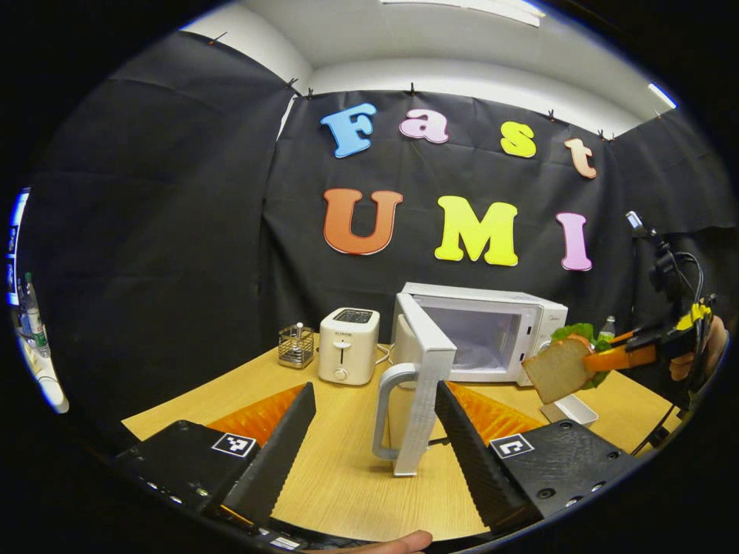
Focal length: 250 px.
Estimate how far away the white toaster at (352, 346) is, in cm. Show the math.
True span ~ 12.3 cm
Endpoints: (319, 344), (377, 348)
Span in the image = sqrt((377 - 319)**2 + (348 - 344)**2) = 58 px
Distance from the camera = focal length * true span / span in the image = 250 * 12.3 / 58 = 53.0 cm
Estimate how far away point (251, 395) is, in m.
0.38
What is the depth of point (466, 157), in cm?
86.4
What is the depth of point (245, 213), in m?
0.80
